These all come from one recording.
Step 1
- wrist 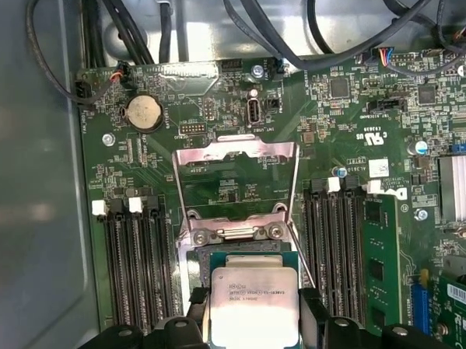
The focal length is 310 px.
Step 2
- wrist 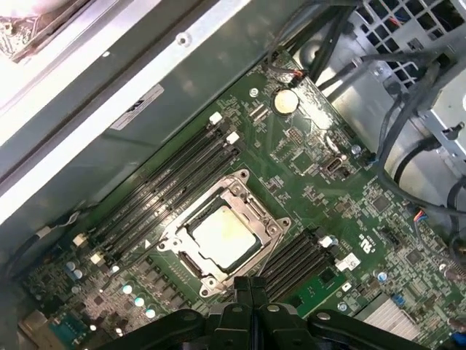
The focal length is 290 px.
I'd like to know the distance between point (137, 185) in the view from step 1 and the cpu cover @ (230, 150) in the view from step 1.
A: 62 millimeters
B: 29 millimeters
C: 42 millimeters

A

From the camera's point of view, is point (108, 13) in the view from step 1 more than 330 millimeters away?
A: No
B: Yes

A

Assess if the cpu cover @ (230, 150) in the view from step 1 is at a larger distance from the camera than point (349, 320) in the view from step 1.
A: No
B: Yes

B

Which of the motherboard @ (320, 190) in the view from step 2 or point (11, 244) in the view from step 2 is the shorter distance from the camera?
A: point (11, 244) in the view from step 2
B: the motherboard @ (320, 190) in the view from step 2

A

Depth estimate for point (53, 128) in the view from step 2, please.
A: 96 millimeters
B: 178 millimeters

A

